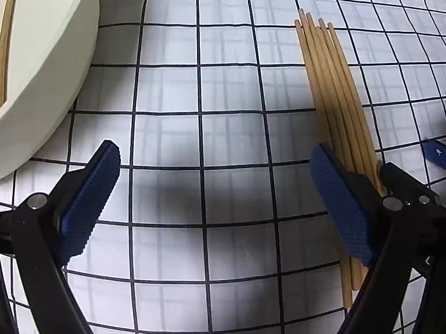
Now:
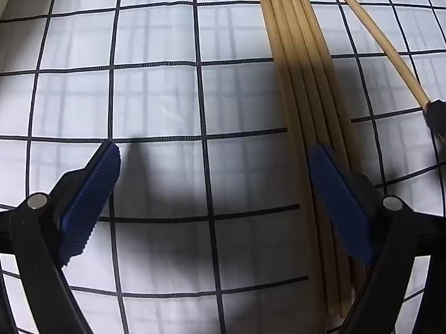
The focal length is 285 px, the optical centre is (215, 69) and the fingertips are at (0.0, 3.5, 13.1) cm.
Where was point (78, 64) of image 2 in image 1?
[170, 109]
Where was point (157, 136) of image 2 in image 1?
[238, 164]
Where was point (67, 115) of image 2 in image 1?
[164, 149]
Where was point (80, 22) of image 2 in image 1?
[168, 74]
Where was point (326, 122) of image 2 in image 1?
[350, 153]
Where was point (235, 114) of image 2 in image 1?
[290, 149]
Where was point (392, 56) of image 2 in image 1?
[397, 105]
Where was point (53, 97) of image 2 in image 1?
[150, 135]
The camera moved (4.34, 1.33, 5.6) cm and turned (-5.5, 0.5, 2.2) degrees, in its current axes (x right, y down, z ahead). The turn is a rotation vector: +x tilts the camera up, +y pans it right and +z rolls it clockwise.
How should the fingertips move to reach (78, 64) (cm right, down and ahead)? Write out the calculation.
Match in image 1: (170, 109)
Lens distortion: too large to triangulate
Depth by eye ≈ 14.5 cm
Right of the camera ≈ -7.6 cm
Down from the camera ≈ -0.3 cm
Offset = (right, down, depth) − fingertips = (-7.6, -0.3, 14.5) − (0.0, 3.5, 13.1) = (-7.6, -3.8, 1.4) cm
Between the fingers? no
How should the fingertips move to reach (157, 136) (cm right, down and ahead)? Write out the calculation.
Match in image 1: (238, 164)
Lens distortion: small
With the camera's turn undone = (238, 164) rotated by (5.5, -0.5, -2.2) degrees = (238, 134)
Parallax in x = 238 − 157 = 81 px
Pixels from centre = 238 − 215 = 23 px
Depth = (focal length × move right − pixels from centre × move ahead) / parallax = (285 × 4.34 − 23 × 5.6) / 81 = (1236.9 − 128.8) / 81 = 1108.1 / 81 = 13.7 cm
Right of the camera = (x − centre x) × depth / focal length = (157 − 215) × 13.7 / 285 = -2.8 cm
Down from the camera = (y − centre y) × depth / focal length = (136 − 69) × 13.7 / 285 = 3.2 cm
Offset = (right, down, depth) − fingertips = (-2.8, 3.2, 13.7) − (0.0, 3.5, 13.1) = (-2.8, -0.3, 0.6) cm
Between the fingers? maybe
